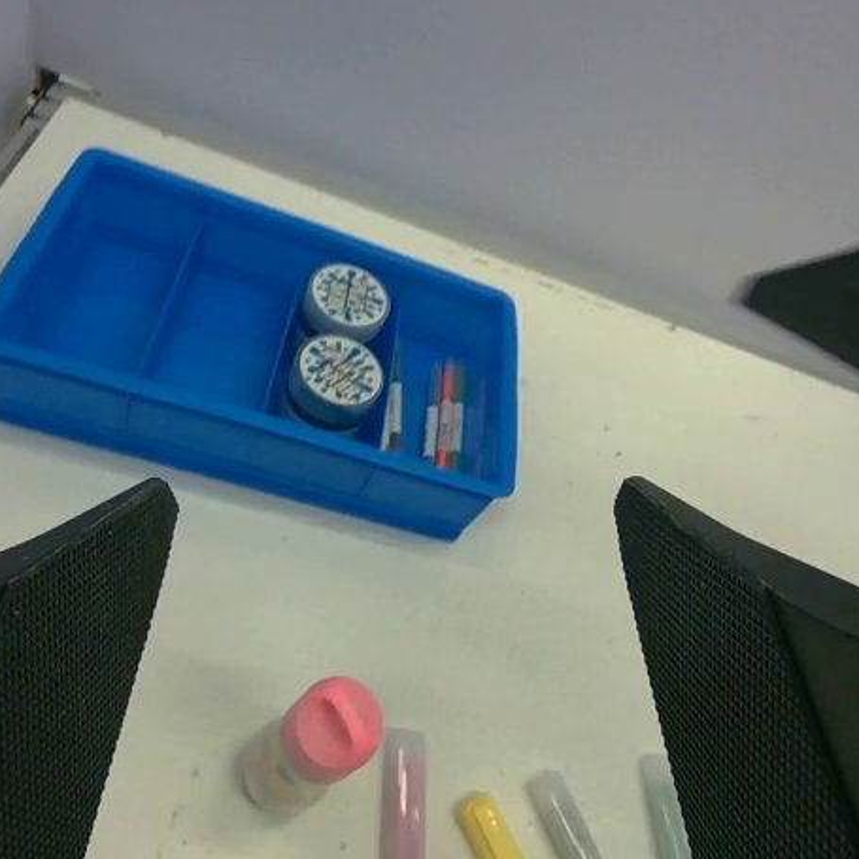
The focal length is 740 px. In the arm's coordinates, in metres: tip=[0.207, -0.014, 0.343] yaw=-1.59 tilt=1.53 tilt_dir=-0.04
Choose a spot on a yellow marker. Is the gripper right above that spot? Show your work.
Yellow marker: at (480, 820)
Spot straight below the gripper: (186, 827)
Error right in the image ≈ 0.168 m
Error up in the image ≈ 0.011 m
Image right, in the arm's axes = (cos(yaw), sin(yaw)) = (cos(-1.59), sin(-1.59)) = (-0.019, -1.000)
Image up, in the arm's axes = (-sin(yaw), cos(yaw)) = (1.000, -0.019)
Move = error right × image right + error up × image up = 0.168 × (-0.019, -1.000) + 0.011 × (1.000, -0.019) = (0.008, -0.168) m
Target = tip + move = (0.207, -0.014) + (0.008, -0.168) = (0.215, -0.182) m
Distance to move = √(0.008² + (-0.168)²) = 0.168 m
Lined up (within 0.02 m)? 0.168 ≥ 0.02, so no
